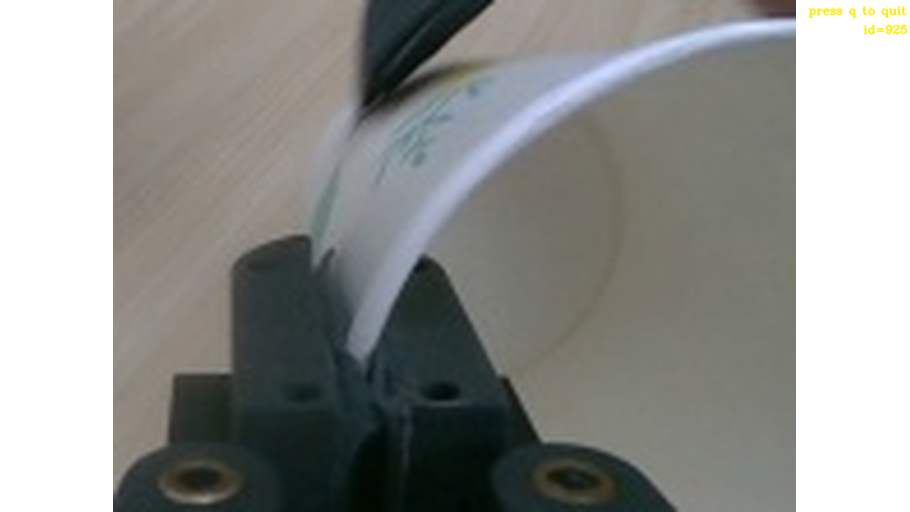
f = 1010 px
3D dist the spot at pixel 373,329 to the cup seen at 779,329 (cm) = 8.7
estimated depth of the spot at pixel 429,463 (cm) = 7.8
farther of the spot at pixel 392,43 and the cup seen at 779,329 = cup seen at 779,329
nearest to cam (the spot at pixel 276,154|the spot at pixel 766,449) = spot at pixel 766,449
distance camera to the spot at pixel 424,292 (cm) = 9.5
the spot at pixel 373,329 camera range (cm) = 8.7
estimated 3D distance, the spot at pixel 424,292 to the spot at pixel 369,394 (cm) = 1.5
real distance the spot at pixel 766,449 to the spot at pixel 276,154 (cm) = 14.6
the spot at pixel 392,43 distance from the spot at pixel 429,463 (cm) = 6.5
